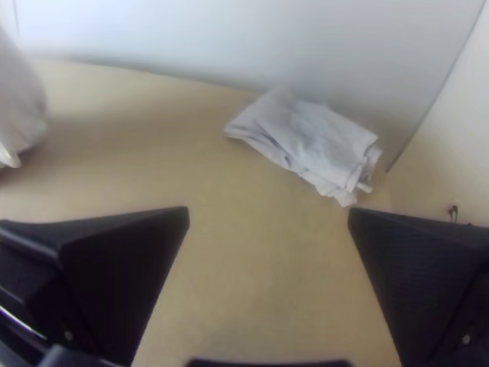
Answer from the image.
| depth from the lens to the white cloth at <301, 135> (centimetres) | 47.2 |
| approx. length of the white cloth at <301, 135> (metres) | 0.266 |
